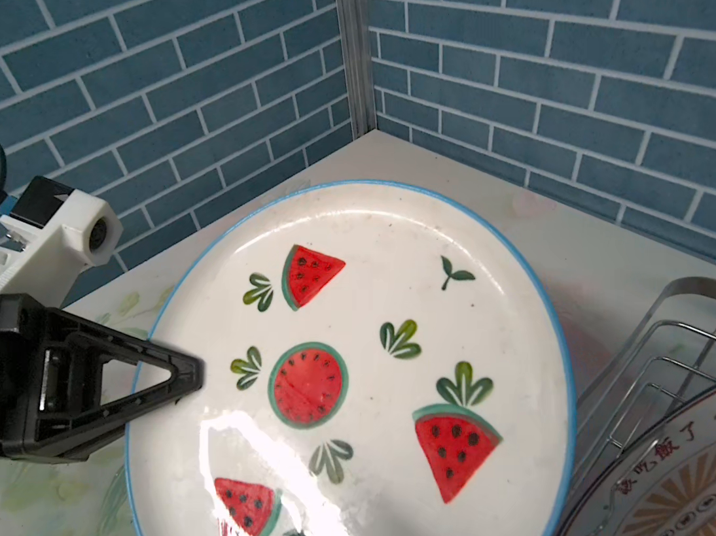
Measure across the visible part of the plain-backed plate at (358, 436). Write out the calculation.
Physical size ≈ 16.7 cm
Endpoints: (191, 395), (566, 488)
Size in the image = √((566 - 191)² + (488 - 395)²) = 386 px
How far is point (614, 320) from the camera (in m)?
0.416
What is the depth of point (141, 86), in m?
0.561
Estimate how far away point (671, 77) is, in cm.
41.5
